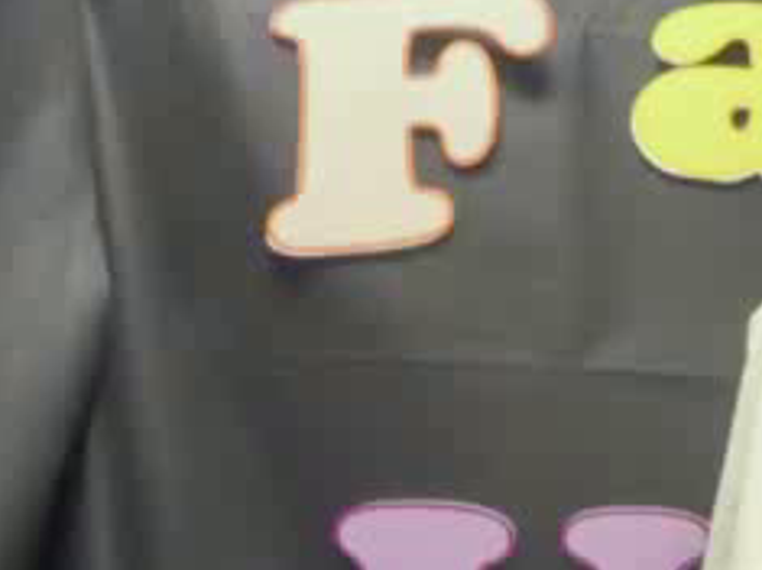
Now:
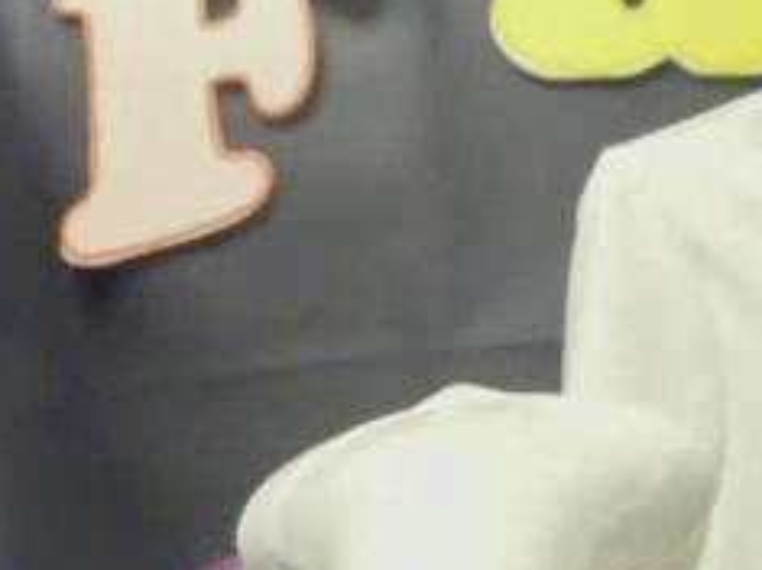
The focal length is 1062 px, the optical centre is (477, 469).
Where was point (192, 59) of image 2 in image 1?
[395, 102]
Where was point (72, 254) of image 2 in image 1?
[277, 243]
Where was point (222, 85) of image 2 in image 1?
[418, 130]
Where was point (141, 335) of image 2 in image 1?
[328, 318]
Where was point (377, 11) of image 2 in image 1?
[545, 91]
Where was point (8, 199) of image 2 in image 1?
[211, 182]
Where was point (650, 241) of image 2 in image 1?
out of view
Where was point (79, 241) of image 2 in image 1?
[283, 234]
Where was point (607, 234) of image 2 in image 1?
out of view
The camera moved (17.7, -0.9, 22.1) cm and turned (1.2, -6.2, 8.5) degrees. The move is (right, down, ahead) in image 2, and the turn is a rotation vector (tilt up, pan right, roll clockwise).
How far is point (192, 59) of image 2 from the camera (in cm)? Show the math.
Same point in image 1: (395, 102)
Lens distortion: too large to triangulate
Estimated depth ≈ 71.6 cm
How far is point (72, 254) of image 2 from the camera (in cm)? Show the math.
Same point in image 1: (277, 243)
Lens distortion: too large to triangulate
Estimated depth ≈ 70.4 cm
